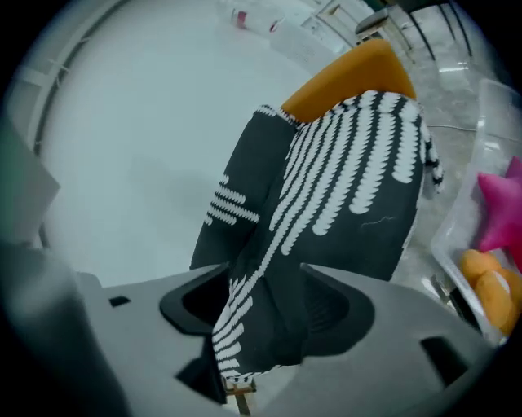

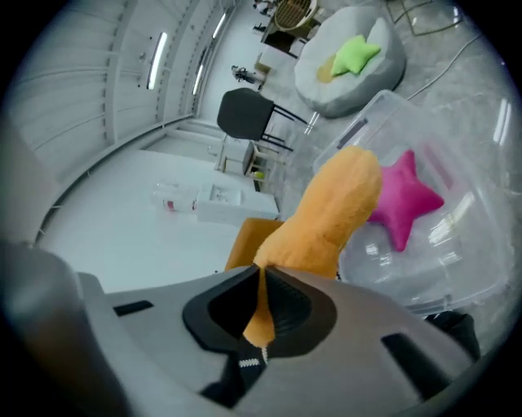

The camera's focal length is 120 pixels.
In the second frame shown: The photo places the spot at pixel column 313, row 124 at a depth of 101.6 centimeters.
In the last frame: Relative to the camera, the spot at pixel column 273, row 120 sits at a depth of 202.7 centimeters.
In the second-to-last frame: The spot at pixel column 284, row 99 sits 66.1 centimeters from the camera.
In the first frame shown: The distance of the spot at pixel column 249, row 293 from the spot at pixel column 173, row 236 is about 63.3 centimeters.
